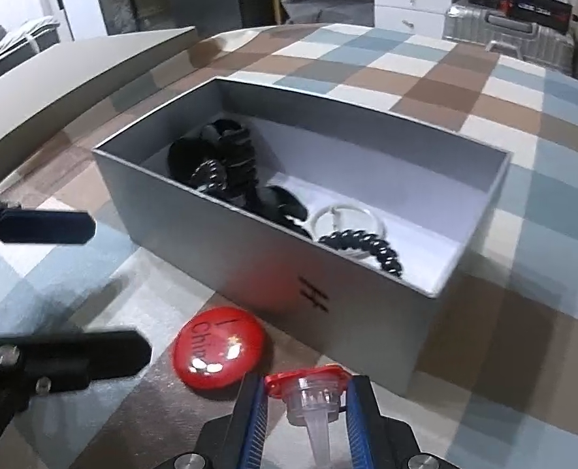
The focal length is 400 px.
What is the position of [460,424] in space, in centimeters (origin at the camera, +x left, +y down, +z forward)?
(-6.7, 7.3, 13.4)

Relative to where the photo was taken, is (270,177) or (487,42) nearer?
(270,177)

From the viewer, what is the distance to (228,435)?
0.275 feet

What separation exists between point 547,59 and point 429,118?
1180mm

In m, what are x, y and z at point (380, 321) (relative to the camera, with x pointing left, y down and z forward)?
(-0.029, 0.027, 0.123)

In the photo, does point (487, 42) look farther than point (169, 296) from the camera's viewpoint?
Yes

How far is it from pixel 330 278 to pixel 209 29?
2252mm

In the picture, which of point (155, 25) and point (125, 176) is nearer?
point (125, 176)

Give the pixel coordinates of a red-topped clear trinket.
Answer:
(311, 398)

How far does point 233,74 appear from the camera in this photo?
42.7 centimetres

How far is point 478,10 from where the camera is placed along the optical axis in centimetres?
114.0

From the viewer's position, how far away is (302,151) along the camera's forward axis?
0.237 meters

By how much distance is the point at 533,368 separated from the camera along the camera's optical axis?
14.6 cm

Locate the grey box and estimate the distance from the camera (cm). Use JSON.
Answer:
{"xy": [382, 299], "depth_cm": 11.7}

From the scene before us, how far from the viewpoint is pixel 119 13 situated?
233.2 cm

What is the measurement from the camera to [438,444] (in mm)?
129

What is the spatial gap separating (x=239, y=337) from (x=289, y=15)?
1.973 metres

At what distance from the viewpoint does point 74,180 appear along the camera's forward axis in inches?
11.69

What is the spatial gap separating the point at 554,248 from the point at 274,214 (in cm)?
16.1
